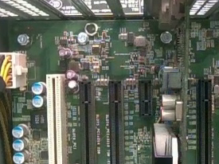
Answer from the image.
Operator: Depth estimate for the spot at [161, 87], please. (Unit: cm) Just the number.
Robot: 21.8
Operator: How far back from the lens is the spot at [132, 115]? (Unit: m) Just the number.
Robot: 0.222
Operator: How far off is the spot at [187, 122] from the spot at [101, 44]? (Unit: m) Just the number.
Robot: 0.082
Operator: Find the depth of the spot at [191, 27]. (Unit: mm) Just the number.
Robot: 217
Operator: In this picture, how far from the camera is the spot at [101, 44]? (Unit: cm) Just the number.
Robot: 22.4
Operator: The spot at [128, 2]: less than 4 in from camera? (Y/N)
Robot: N.
